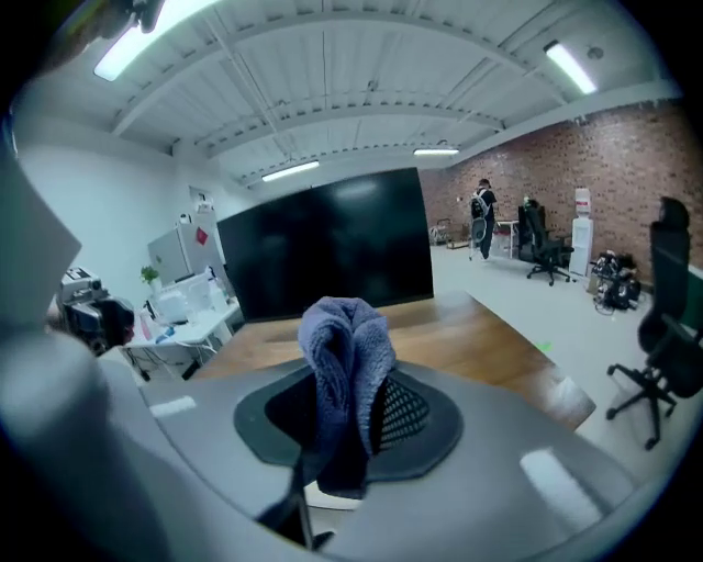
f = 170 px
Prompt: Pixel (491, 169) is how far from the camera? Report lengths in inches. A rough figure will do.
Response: The depth is 109 in.

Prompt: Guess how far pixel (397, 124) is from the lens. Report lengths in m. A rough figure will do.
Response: 2.38 m.

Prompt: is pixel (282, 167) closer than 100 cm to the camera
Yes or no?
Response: No.

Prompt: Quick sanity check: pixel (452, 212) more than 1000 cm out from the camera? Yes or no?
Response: No.

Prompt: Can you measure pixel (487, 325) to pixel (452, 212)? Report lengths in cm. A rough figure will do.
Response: Just about 518 cm.

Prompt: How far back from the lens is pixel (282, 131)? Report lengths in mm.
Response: It's roughly 1843 mm from the lens.

